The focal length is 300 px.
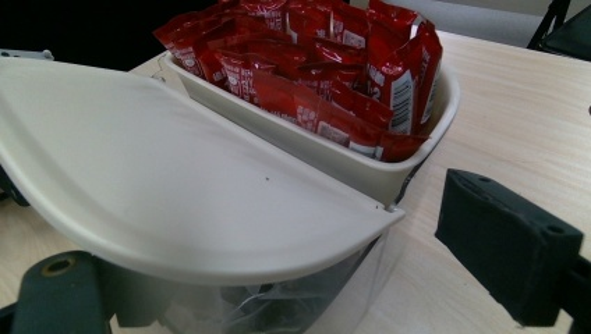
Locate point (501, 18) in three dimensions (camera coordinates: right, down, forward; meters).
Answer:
(0.966, -0.695, 1.409)

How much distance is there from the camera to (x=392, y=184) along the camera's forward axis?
101 millimetres

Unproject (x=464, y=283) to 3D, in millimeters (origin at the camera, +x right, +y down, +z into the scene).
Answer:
(114, 78, 201)

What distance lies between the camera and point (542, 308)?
6.8 cm

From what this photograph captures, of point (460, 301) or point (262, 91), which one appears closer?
point (262, 91)

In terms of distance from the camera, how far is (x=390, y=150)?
0.11 metres

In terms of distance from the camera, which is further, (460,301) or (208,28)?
(460,301)

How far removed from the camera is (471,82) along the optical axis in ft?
1.10

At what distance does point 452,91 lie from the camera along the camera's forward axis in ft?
0.41

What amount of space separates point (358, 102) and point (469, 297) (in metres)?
0.16

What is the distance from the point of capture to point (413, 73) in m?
0.12

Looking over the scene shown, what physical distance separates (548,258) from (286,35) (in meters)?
0.12

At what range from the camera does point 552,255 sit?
0.206ft

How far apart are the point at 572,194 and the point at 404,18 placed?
8.48 inches

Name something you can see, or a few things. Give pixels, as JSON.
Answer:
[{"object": "cream flap lid", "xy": [160, 188]}]

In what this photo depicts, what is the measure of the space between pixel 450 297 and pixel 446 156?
12.6cm

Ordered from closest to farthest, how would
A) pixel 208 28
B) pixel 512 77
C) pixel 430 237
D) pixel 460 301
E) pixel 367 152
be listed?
pixel 367 152 → pixel 208 28 → pixel 460 301 → pixel 430 237 → pixel 512 77

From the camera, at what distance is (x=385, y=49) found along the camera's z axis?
12.8 cm
